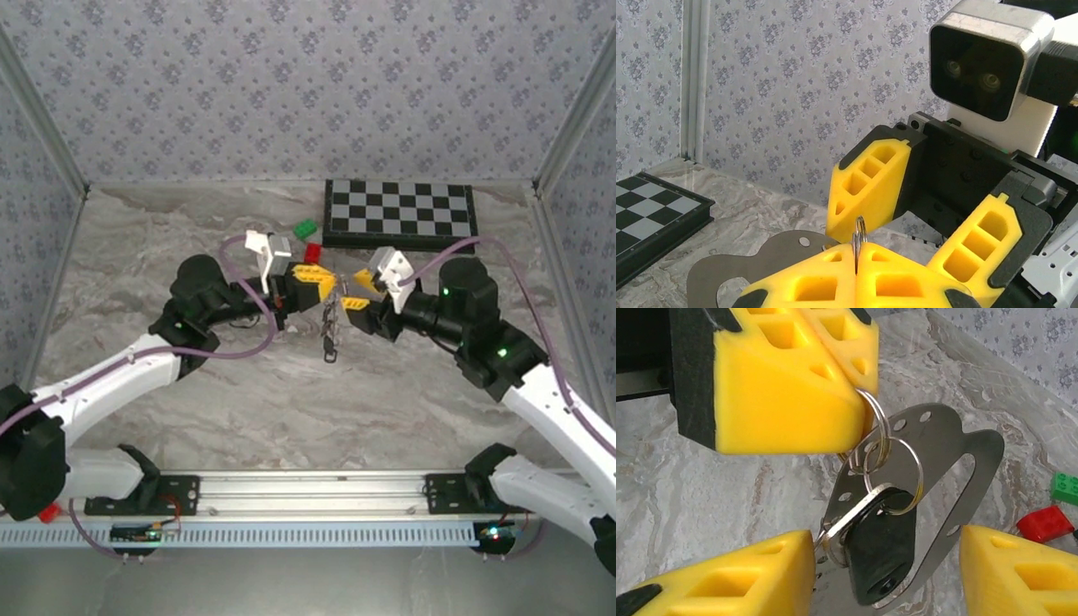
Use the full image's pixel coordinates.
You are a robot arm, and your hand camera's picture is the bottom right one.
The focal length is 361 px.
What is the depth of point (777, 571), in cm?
6.9
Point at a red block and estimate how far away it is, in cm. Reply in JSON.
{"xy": [1045, 522], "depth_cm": 42.4}
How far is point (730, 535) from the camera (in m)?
0.408
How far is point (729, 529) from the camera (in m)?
0.414
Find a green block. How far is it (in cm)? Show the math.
Pixel: (1072, 488)
Edge pixels: (1069, 503), (1077, 477)
Apparent span = √((1077 - 1069)² + (503 - 477)²) = 27 px
Real span ≈ 3.6 cm
Depth = focal length · real span / apparent span = 361 · 3.6 / 27 = 48.1 cm
